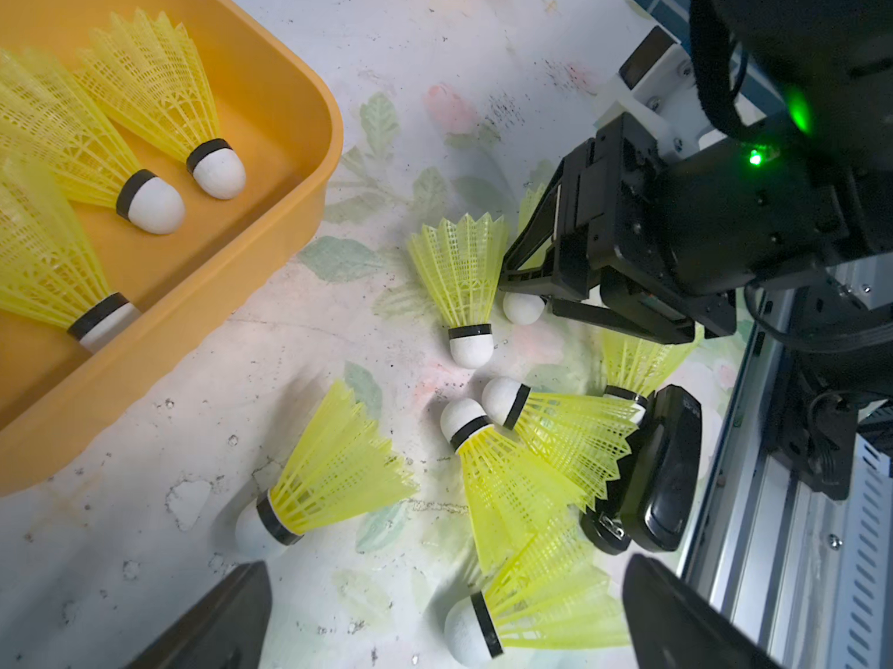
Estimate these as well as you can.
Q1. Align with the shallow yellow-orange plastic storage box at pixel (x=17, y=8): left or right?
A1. Left

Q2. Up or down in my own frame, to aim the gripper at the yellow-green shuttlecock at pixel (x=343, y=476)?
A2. Down

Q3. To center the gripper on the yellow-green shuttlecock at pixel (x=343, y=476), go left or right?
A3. Left

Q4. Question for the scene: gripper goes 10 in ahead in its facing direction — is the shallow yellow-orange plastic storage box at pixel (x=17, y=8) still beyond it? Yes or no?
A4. No

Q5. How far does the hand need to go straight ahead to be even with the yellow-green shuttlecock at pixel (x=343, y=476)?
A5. 0.067 m

